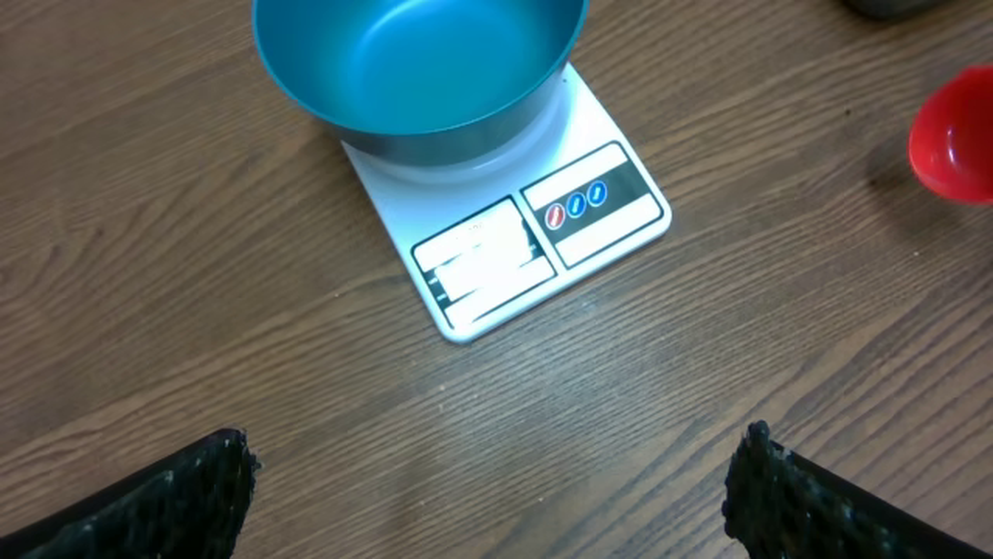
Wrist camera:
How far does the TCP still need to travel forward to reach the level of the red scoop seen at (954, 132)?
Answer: 7.6 inches
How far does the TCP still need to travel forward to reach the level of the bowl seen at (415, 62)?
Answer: 10.4 inches
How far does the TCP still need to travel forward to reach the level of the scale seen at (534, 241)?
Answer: 7.9 inches
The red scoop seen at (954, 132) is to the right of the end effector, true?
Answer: yes
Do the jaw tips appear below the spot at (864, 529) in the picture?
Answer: no
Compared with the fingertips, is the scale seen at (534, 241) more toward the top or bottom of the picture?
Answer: top
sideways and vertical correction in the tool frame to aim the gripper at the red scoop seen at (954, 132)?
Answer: right by 9.3 inches; up by 1.1 inches
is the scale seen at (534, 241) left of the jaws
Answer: no
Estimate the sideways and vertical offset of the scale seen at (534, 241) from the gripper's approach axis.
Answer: right by 0.8 inches; down by 1.4 inches
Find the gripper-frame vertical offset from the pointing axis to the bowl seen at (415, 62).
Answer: up by 2.2 inches
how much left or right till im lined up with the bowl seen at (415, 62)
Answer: left by 2.0 inches
